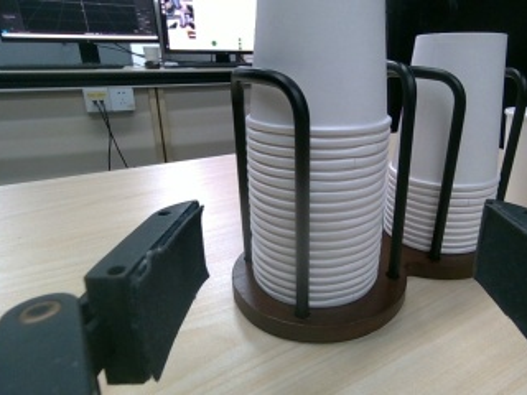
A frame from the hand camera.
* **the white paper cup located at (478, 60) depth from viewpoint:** 8 inches
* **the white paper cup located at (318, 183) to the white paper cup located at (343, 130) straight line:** 1 inch
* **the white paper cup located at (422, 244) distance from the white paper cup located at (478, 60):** 5 inches
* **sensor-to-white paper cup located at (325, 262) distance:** 7 inches
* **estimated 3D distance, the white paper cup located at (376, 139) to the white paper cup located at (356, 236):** 2 inches
